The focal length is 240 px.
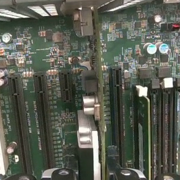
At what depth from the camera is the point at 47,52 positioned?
0.192m

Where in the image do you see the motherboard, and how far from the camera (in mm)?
(34,48), 190 mm

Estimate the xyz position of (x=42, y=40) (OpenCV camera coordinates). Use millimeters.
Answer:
(-38, -40, 190)

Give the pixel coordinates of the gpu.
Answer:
[90, 136]

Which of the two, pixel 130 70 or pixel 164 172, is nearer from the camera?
pixel 130 70

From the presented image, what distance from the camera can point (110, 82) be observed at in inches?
7.85

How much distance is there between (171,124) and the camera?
0.703 ft

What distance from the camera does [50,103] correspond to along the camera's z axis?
0.203m

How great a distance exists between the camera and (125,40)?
19.6cm

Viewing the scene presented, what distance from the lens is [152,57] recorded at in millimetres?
202

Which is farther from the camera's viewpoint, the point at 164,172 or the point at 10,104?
the point at 164,172

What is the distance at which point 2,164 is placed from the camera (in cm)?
19.9

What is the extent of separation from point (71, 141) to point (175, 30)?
12.9 cm

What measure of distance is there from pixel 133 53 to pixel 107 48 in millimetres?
22

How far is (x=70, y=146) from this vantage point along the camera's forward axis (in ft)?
0.703

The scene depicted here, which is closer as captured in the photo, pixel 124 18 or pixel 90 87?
pixel 90 87

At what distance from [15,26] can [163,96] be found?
13.4 centimetres

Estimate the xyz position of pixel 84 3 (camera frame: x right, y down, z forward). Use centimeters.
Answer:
(-0.2, -3.3, 9.1)

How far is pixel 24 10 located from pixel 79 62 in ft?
0.308
